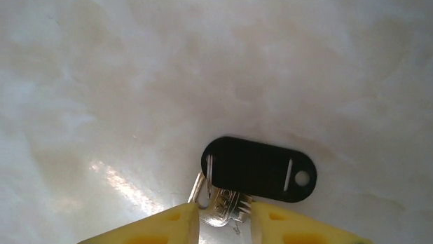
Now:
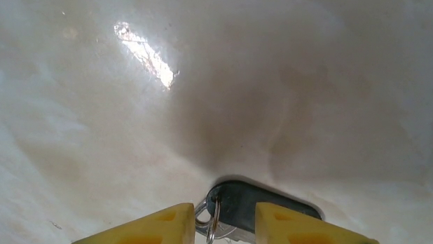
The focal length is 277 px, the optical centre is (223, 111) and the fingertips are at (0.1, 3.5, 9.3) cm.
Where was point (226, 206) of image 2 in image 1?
[218, 164]
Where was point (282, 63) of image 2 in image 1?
[231, 23]
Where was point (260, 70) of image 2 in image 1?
[219, 31]
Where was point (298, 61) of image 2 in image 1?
[241, 19]
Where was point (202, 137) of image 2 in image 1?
[189, 99]
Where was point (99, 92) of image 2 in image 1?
[106, 80]
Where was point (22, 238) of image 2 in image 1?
out of view
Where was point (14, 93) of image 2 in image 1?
[38, 100]
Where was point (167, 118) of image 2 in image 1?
[158, 88]
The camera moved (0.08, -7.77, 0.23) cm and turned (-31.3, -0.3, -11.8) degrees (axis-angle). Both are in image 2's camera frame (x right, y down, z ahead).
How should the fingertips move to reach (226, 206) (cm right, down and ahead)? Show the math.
Same point in image 1: (218, 164)
Lens distortion: small
Corrected for the turn = (218, 164) rotated by (31.3, 0.3, 11.8) degrees = (224, 7)
Parallax in y = 7 - 206 = -199 px
Pixels from centre = 7 - 111 = -104 px
Depth = (focal length * move down - pixels from centre * move ahead) / parallax = (277 * (-7.77) - (-104) * 0.23) / (-199) = (-2152.29 - (-23.92)) / (-199) = -2128.37 / (-199) = 10.7 cm
Right of the camera = (x - centre x) * depth / focal length = (226 - 223) * 10.7 / 277 = 0.1 cm
Down from the camera = (y - centre y) * depth / focal length = (206 - 111) * 10.7 / 277 = 3.7 cm
From the fingertips = (right, down, depth) - fingertips = (0.1, 3.7, 10.7) - (0.1, 3.5, 9.3) = (0.0, 0.2, 1.4) cm
Between the fingers? maybe
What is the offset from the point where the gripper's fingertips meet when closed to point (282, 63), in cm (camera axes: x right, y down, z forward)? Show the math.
Same point in image 1: (231, 23)
Lens distortion: small
Corrected for the turn = (231, 23) rotated by (31.3, 0.3, 11.8) degrees = (283, -199)
Parallax in y = -199 - 63 = -262 px
Pixels from centre = -199 - 111 = -310 px
Depth = (focal length * move down - pixels from centre * move ahead) / parallax = (277 * (-7.77) - (-310) * 0.23) / (-262) = (-2152.29 - (-71.3)) / (-262) = -2080.99 / (-262) = 7.9 cm
Right of the camera = (x - centre x) * depth / focal length = (282 - 223) * 7.9 / 277 = 1.7 cm
Down from the camera = (y - centre y) * depth / focal length = (63 - 111) * 7.9 / 277 = -1.4 cm
From the fingertips = (right, down, depth) - fingertips = (1.7, -1.4, 7.9) - (0.1, 3.5, 9.3) = (1.6, -4.9, -1.4) cm
Between the fingers? no
